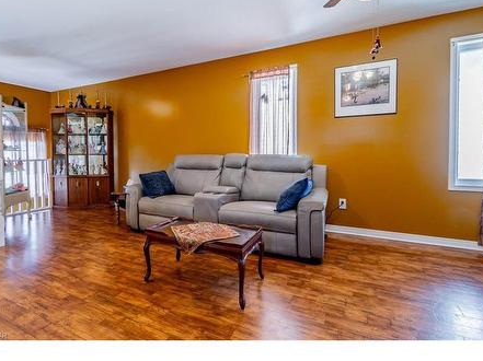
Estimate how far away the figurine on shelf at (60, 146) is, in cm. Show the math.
Endpoints: (60, 137), (60, 154)
Actual size ≈ 32.9 cm
Apparent size = 154 - 137 = 17 px
Focal length ≈ 260 px
Distance from the camera = focal length * actual size / apparent size = 260 * 32.9 / 17 = 503.2 cm
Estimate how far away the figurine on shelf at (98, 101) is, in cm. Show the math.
Endpoints: (98, 91), (97, 109)
Actual size ≈ 35.8 cm
Apparent size = sqrt((98 - 97)^2 + (109 - 91)^2) = 18 px
Distance from the camera = focal length * actual size / apparent size = 260 * 35.8 / 18 = 517.1 cm
